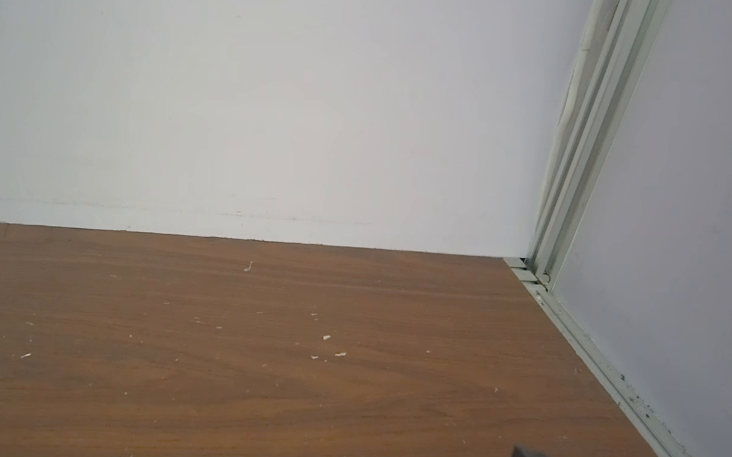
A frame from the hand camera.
Relative to the camera, point column 472, row 132 sits at a depth of 49.8 cm.
The depth at point column 311, row 56 is 42.4 cm.
The straight-line distance between point column 472, row 132 and point column 105, row 238 is 44.2 cm.
Point column 105, row 238 has a depth from the camera of 43.1 cm.
Of point column 671, row 286 and point column 448, row 247, the lower depth value goes to point column 671, row 286.
